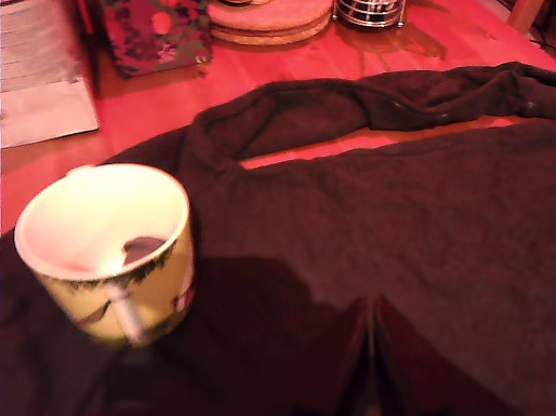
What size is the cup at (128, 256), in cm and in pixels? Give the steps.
Real span ≈ 10.5 cm
Endpoints: (64, 176), (180, 321)
Span in the image = √((180 − 64)² + (321 − 176)²) = 186 px
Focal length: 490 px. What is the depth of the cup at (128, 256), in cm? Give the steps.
Distance from the camera = focal length × real span / span in the image = 490 × 10.5 / 186 = 27.7 cm
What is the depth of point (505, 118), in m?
0.502
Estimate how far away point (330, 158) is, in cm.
42.0
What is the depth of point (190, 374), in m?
0.281
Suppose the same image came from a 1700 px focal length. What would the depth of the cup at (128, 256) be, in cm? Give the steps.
Distance from the camera = focal length × real span / span in the image = 1700 × 10.5 / 186 = 96.0 cm
